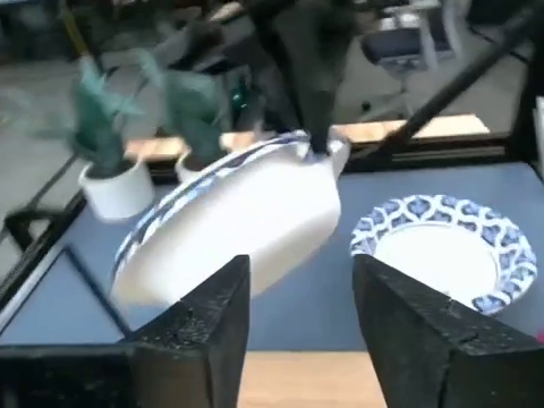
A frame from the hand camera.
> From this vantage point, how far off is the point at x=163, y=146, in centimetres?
Around 77.8 centimetres
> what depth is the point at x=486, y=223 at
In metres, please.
Around 0.433 metres
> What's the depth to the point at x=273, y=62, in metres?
Around 0.222 metres
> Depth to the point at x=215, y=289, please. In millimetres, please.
Around 80 millimetres
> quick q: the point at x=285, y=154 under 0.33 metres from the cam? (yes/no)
Yes
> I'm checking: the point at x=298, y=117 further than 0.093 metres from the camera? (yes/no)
Yes
